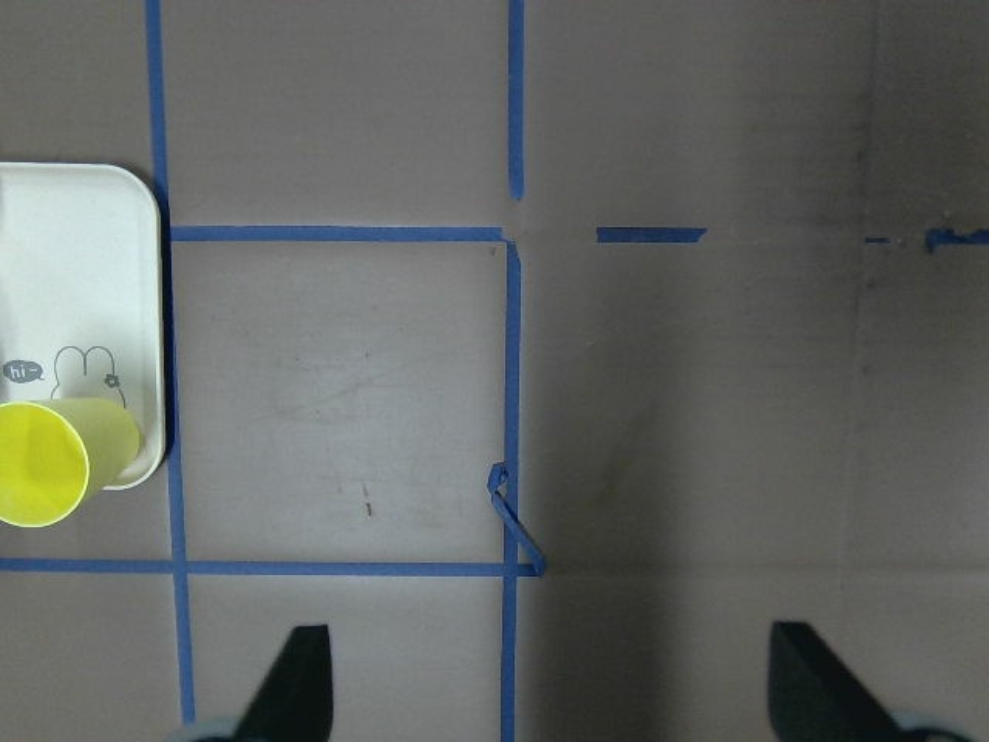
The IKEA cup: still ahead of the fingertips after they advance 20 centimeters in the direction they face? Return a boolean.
true
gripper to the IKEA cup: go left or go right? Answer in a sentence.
It's left for the IKEA cup.
